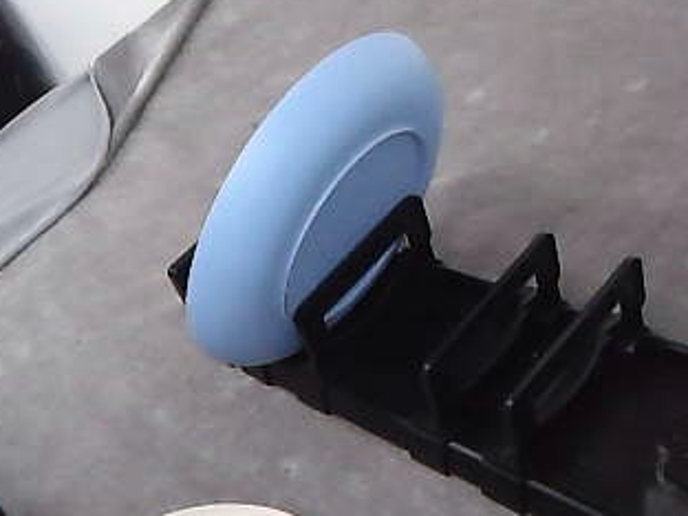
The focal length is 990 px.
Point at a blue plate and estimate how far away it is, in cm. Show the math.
Location: (351, 142)
Endpoints: (196, 339), (423, 55)
Apparent span = sqrt((423 - 196)^2 + (339 - 55)^2) = 364 px
Actual span: about 18.5 cm
Distance from the camera = focal length * actual span / apparent span = 990 * 18.5 / 364 = 50.3 cm
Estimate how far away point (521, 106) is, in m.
0.72
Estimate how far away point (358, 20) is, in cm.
90.7
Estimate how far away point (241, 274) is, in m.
0.47
